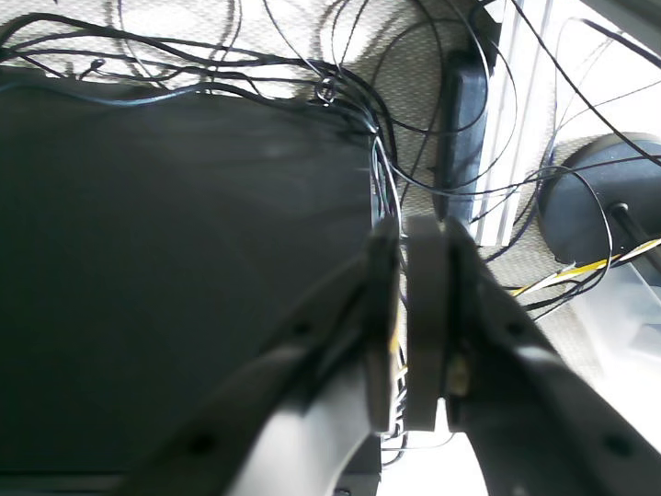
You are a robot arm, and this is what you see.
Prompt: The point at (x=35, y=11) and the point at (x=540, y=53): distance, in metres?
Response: 0.531 metres

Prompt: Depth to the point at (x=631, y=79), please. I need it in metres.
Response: 0.548 metres

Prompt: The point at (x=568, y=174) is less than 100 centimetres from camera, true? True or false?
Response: true

